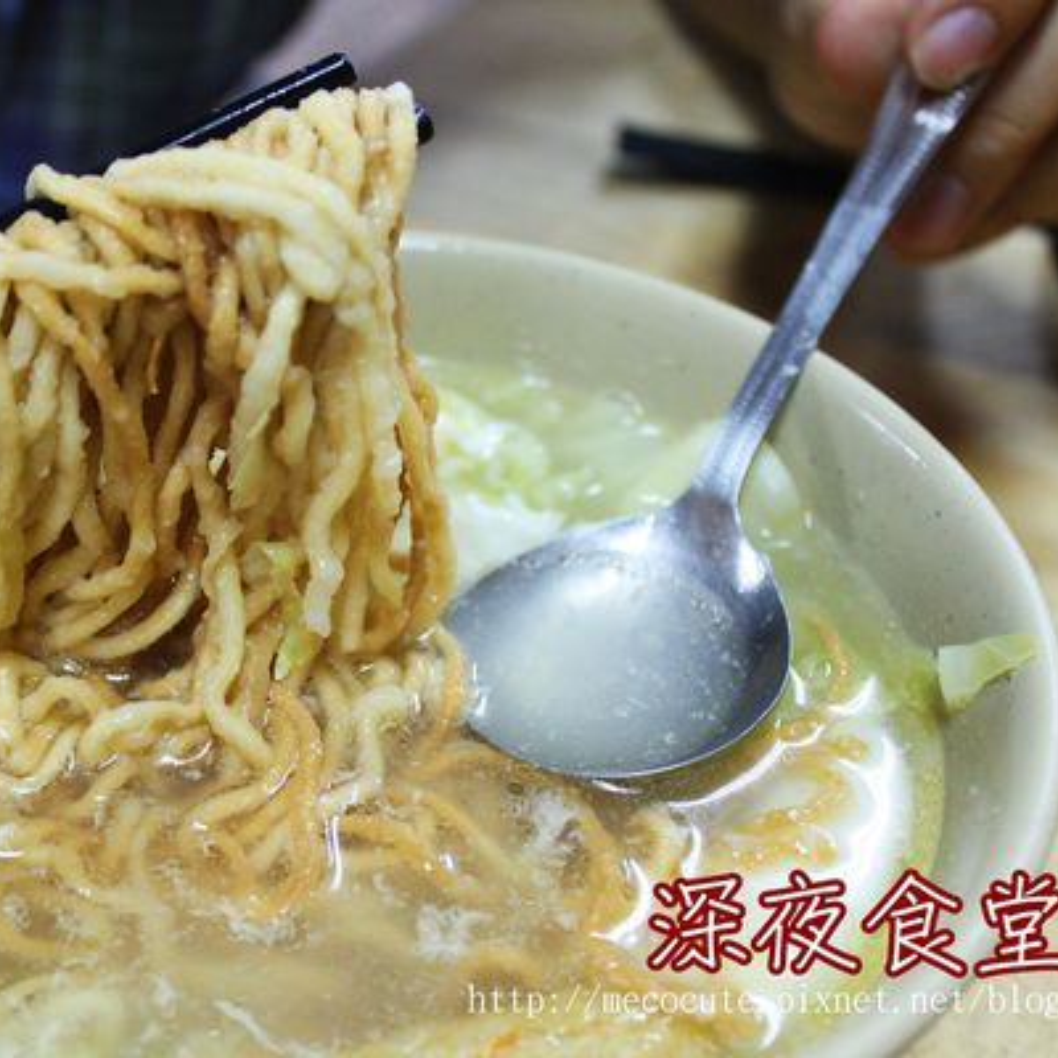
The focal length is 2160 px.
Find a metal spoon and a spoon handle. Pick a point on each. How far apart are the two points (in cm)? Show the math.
Metal spoon: pixel (691, 562), depth ~ 29.5 cm
Spoon handle: pixel (834, 265), depth ~ 30.5 cm
Gap across the image ~ 4.7 cm
Depth gap = 30.5 - 29.5 = 1.0 cm
Distance = sqrt(gap across the image**2 + depth gap**2) = sqrt(4.7**2 + 1.0**2) = 4.8 cm
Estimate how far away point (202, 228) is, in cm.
25.3
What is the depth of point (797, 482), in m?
0.305
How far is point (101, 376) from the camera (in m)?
0.257
